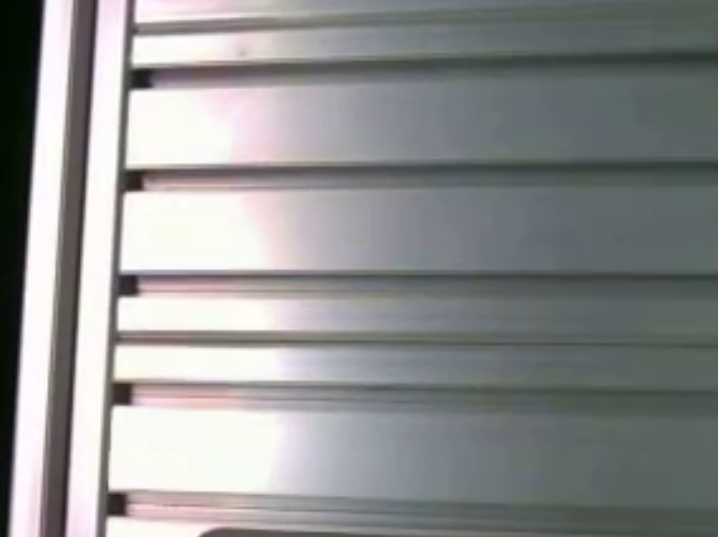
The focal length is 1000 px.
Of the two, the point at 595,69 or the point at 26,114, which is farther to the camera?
the point at 26,114

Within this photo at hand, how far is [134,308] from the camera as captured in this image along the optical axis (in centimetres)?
34.9

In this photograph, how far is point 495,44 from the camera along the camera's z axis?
355 mm

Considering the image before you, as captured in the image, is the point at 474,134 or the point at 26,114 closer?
the point at 474,134

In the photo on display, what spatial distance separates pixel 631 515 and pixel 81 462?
192 millimetres

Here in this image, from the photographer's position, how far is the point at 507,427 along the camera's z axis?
340 mm

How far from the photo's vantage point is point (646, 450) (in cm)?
34.1

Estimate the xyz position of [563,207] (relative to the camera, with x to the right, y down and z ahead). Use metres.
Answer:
(0.070, -0.020, 0.348)

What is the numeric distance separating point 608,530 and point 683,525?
26 mm

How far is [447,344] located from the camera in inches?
13.44

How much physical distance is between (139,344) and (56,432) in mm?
44

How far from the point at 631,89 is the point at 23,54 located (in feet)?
4.004

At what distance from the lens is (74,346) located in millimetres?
357

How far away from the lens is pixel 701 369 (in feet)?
1.134

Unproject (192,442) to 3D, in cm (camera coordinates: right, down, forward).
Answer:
(-5.8, 6.1, 34.2)

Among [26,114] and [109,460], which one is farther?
[26,114]

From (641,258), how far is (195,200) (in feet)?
0.511

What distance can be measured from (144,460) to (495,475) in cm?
12.1

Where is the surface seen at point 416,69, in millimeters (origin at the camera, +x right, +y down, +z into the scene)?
(20, -69, 354)

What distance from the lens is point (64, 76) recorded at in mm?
371

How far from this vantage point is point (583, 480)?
33.9 cm
